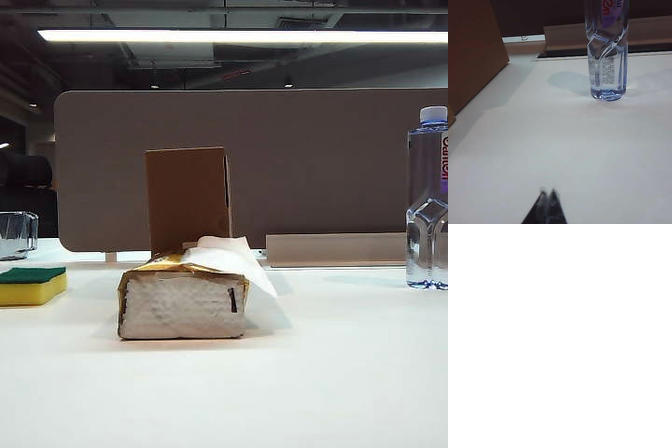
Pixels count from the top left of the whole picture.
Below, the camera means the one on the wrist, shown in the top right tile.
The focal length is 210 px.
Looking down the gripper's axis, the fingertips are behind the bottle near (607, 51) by 10.1 inches.
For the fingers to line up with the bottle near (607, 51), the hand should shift 2.4 inches right.
